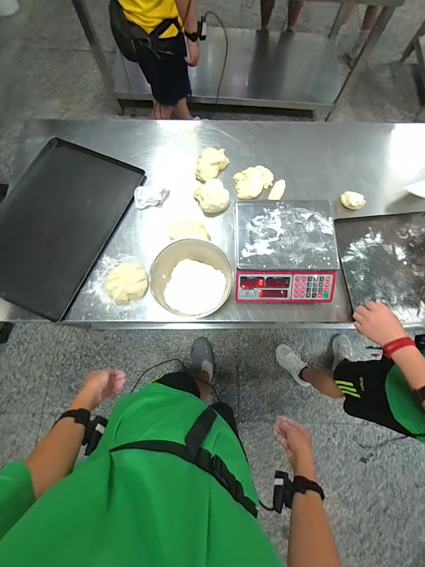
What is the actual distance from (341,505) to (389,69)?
9.886 feet

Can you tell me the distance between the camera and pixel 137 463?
14.55 inches

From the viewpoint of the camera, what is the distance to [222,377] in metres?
1.38

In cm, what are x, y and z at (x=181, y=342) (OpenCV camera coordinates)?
(-18.5, 35.8, 141.9)

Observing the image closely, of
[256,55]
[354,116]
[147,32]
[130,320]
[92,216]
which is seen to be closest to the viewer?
[130,320]

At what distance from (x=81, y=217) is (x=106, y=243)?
0.534 feet

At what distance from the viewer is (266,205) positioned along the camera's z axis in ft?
2.34

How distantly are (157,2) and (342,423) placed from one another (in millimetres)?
2148

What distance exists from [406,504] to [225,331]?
1.28m

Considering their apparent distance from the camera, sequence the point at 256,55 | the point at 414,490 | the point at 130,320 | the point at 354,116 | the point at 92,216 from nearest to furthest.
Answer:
the point at 130,320, the point at 92,216, the point at 414,490, the point at 354,116, the point at 256,55

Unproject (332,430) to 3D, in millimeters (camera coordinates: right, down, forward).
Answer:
(674, 823, 1310)

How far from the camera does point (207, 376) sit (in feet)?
3.94

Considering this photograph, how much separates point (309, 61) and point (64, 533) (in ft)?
9.68

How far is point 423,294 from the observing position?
2.443 ft

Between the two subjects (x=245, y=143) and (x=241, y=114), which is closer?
(x=245, y=143)

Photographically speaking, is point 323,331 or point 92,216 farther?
point 323,331

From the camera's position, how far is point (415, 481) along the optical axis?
124.1cm

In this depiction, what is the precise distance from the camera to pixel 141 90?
1523 millimetres

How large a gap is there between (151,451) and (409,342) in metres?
0.63

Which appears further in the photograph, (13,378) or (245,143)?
(13,378)

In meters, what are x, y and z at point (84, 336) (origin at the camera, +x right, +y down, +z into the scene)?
(-0.771, 0.316, 1.409)

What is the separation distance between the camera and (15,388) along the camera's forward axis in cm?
129.1

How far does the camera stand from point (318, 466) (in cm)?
126.3
